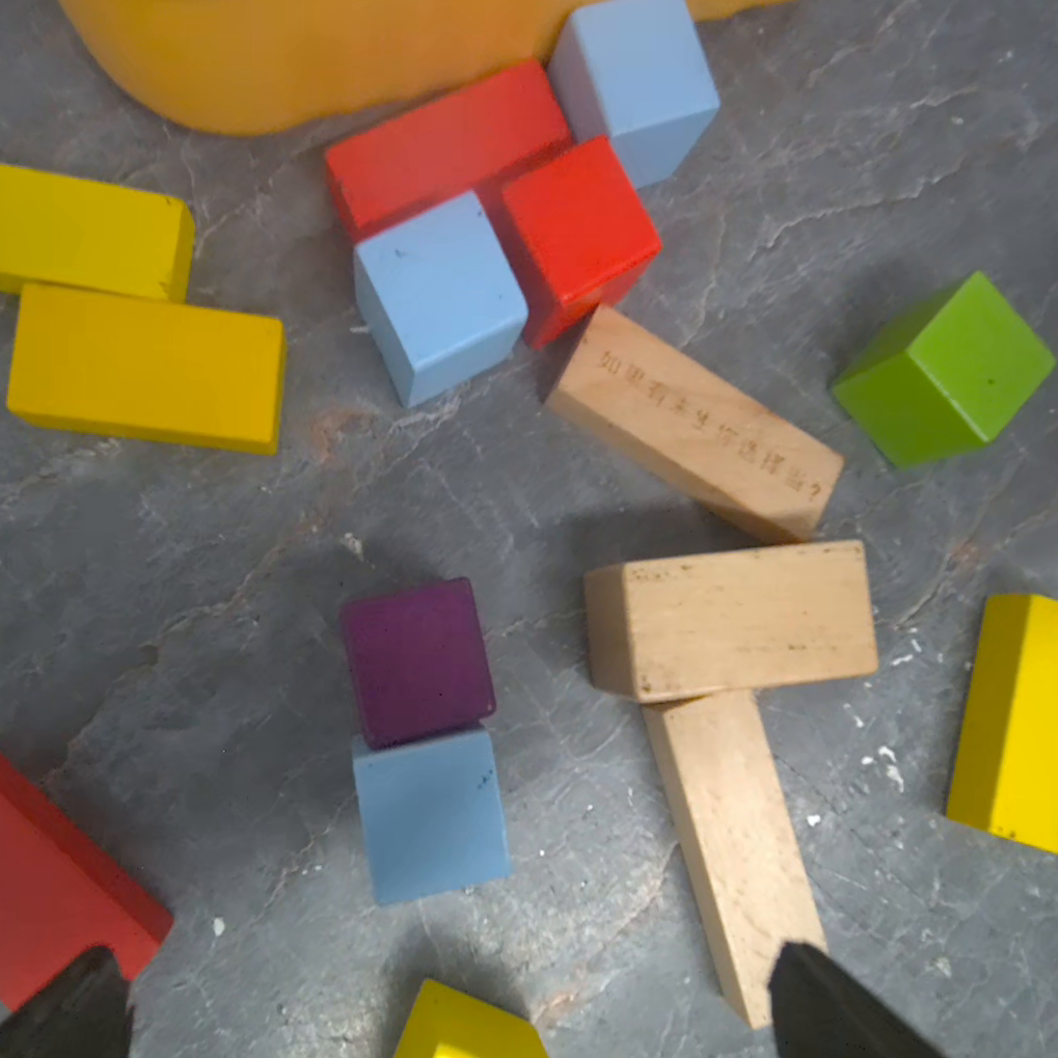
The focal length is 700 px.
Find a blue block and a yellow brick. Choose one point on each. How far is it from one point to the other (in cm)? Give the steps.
Blue block: pixel (628, 66), depth: about 16.4 cm
Yellow brick: pixel (1050, 650), depth: about 18.4 cm
Difference across the image: about 17.5 cm
Depth difference = 18.4 - 16.4 = 2.0 cm
Distance = sqrt(difference across the image^2 + depth difference^2) = sqrt(17.5^2 + 2.0^2) = 17.6 cm
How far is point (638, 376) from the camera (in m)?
0.17
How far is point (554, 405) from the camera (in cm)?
18.3
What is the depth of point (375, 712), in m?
0.15
